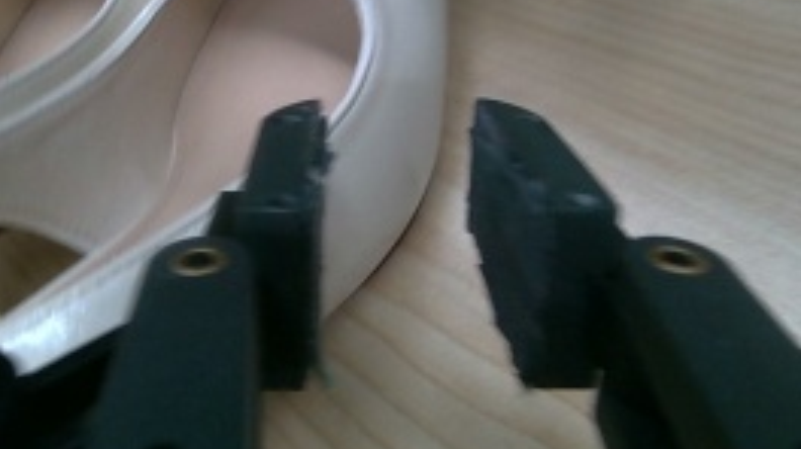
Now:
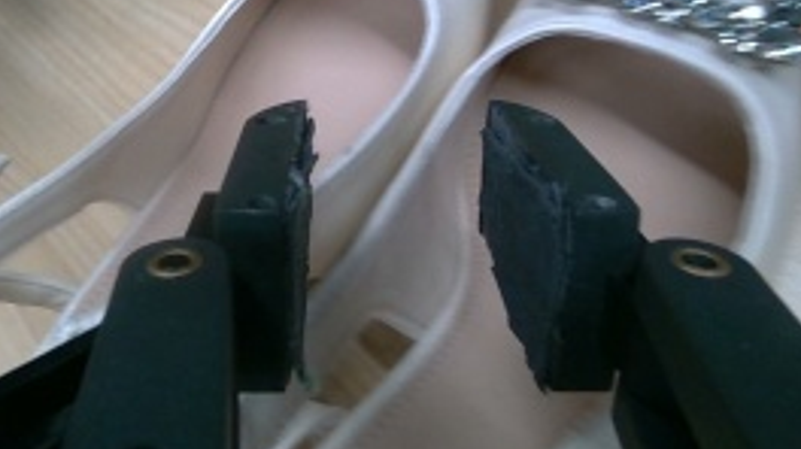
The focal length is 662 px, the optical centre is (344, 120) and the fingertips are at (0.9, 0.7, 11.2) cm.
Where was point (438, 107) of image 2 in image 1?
[117, 38]
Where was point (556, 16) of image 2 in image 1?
out of view
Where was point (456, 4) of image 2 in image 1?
out of view
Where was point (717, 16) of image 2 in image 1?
out of view
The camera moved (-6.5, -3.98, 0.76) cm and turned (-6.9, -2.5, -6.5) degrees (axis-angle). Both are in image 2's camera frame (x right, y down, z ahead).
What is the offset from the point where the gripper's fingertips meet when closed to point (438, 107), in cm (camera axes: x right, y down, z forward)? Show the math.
Same point in image 1: (117, 38)
Lens distortion: small
With the camera's turn undone = (117, 38) rotated by (6.9, 2.5, 6.5) degrees = (159, -67)
Disparity in x = 159 - 438 = -279 px
Pixels from centre = 159 - 344 = -185 px
Depth = (focal length × move right - pixels from centre × move ahead) / disparity = (662 × (-6.5) - (-185) × 0.76) / (-279) = (-4303 - (-140.6)) / (-279) = -4162.4 / (-279) = 14.9 cm
Right of the camera = (x - centre x) × depth / focal length = (438 - 344) × 14.9 / 662 = 2.1 cm
Down from the camera = (y - centre y) × depth / focal length = (107 - 120) × 14.9 / 662 = -0.3 cm
Offset = (right, down, depth) - fingertips = (2.1, -0.3, 14.9) - (0.9, 0.7, 11.2) = (1.2, -1.0, 3.7) cm
Between the fingers? no
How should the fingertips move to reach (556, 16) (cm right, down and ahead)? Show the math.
Same point in image 1: out of view, so can't triangulate
Depth by eye ≈ 14.7 cm
Right of the camera = (x - centre x) × depth / focal length = (556 - 344) × 14.7 / 662 = 4.7 cm
Down from the camera = (y - centre y) × depth / focal length = (16 - 120) × 14.7 / 662 = -2.3 cm
Offset = (right, down, depth) - fingertips = (4.7, -2.3, 14.7) - (0.9, 0.7, 11.2) = (3.8, -3.0, 3.5) cm
Between the fingers? no
